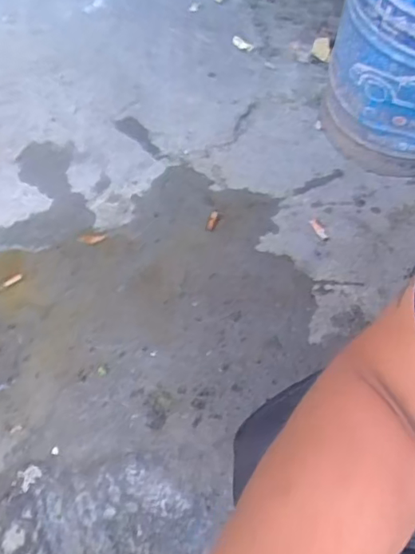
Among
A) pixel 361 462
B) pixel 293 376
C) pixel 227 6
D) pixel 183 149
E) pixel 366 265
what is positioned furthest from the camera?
pixel 227 6

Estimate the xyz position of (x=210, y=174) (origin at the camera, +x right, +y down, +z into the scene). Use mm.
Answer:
(8, -177, 988)

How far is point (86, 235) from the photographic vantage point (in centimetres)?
93.3

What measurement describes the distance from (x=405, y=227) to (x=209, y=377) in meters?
0.431

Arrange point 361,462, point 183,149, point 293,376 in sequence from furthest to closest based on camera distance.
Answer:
point 183,149
point 293,376
point 361,462

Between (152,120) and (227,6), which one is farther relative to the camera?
(227,6)

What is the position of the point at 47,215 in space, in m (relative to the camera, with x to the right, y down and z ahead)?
(-0.258, -0.096, 0.946)

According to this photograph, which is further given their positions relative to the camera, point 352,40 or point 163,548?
point 352,40

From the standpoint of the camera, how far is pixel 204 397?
0.785 meters

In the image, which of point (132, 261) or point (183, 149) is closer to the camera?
point (132, 261)

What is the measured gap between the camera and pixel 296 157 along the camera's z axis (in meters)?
1.005

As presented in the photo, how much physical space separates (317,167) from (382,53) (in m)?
0.239

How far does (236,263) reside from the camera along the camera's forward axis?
888 mm

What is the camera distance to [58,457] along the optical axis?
2.498 feet

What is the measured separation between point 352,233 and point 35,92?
58.6cm

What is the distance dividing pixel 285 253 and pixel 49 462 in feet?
1.559

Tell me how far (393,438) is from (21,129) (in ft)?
2.885

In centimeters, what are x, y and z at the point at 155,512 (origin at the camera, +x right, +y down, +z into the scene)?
(-6.9, 31.2, 71.1)

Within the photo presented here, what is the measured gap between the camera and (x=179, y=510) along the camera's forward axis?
27.86 inches

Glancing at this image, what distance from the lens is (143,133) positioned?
1.005 metres

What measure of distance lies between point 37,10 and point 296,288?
0.665 m

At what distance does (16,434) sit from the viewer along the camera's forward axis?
780 millimetres

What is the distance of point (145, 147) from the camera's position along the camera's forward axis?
1.003m
